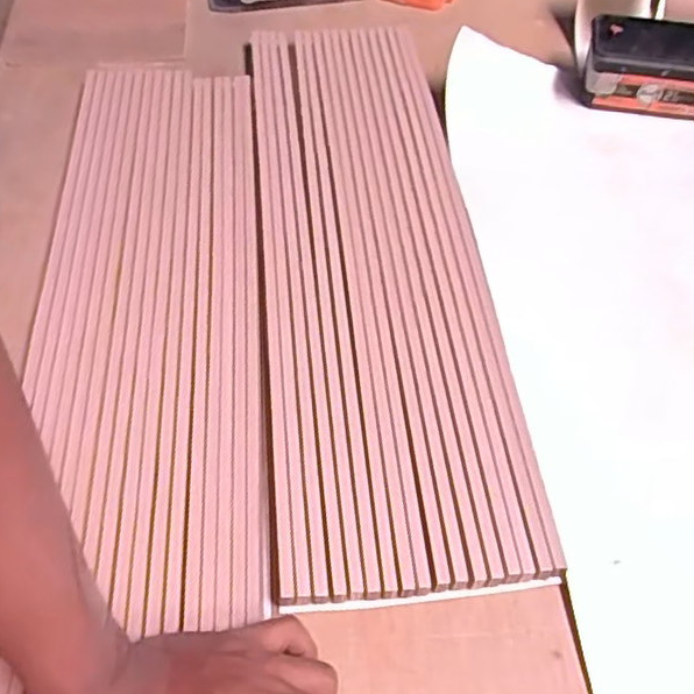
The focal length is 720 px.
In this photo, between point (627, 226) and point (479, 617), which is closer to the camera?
point (479, 617)

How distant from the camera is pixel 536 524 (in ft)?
1.489

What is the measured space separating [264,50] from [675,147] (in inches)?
17.18

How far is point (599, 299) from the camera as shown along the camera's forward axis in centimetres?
64.8

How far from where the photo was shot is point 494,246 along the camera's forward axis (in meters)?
0.714

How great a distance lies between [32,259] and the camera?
61.3 cm

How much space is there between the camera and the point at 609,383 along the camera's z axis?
2.015 ft

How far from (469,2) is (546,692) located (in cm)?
76.7

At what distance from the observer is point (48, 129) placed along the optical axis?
685 millimetres

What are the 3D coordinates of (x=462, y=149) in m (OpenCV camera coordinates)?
(0.120, -0.205, 0.739)

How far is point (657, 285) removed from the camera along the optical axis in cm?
62.7

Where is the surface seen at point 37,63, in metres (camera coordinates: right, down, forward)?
(-0.330, -0.303, 0.764)

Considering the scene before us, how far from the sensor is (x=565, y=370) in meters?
0.643

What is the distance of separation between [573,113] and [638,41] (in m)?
0.105

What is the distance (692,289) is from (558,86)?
0.283 metres

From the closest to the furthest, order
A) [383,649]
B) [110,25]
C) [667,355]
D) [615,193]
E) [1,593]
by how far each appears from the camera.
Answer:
1. [1,593]
2. [383,649]
3. [667,355]
4. [615,193]
5. [110,25]

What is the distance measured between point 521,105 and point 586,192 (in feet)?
0.388

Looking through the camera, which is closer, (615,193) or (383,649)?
(383,649)

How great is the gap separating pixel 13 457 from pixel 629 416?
1.564 feet

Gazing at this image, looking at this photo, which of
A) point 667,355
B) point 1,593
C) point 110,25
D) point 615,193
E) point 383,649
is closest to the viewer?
point 1,593

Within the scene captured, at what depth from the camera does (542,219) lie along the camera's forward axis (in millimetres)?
702

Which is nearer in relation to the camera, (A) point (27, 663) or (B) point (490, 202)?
(A) point (27, 663)

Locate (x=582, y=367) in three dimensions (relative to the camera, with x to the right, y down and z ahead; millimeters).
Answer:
(210, 18, 635)
